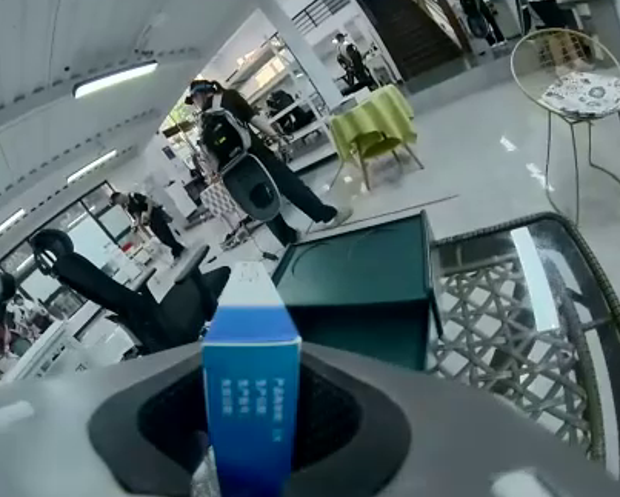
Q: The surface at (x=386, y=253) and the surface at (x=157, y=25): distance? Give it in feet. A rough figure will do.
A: 10
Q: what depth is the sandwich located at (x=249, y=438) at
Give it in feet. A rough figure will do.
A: not visible
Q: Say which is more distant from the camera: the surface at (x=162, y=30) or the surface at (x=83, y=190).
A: surface at (x=83, y=190)
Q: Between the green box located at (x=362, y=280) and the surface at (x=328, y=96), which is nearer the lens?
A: green box located at (x=362, y=280)
